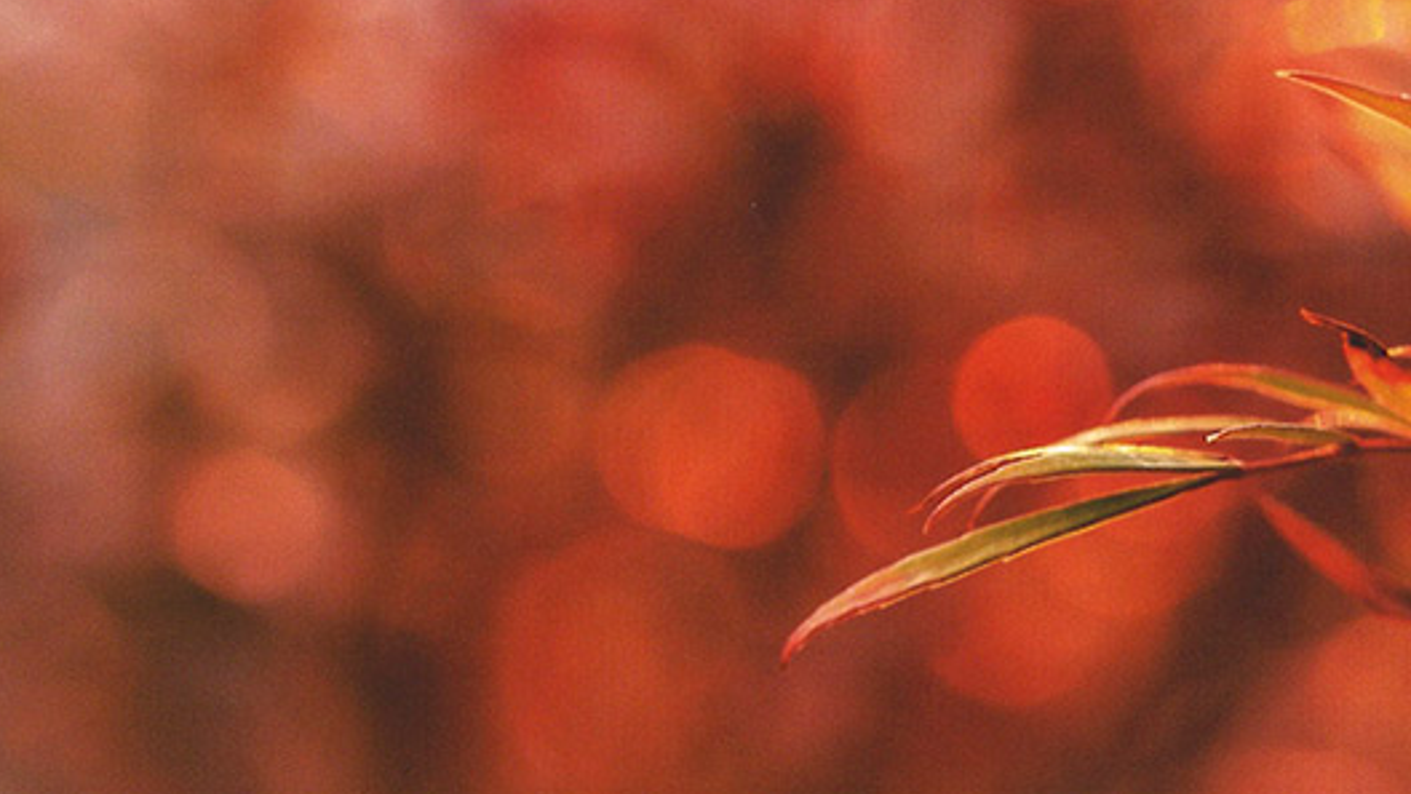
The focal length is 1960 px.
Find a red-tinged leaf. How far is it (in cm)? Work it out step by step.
Pixel: (984, 552)
Opposite edges: (781, 648), (1225, 471)
Apparent span = sqrt((1225 - 781)^2 + (648 - 471)^2) = 478 px
Physical span ≈ 4.7 cm
Depth = focal length * physical span / apparent span = 1960 * 4.7 / 478 = 19.3 cm
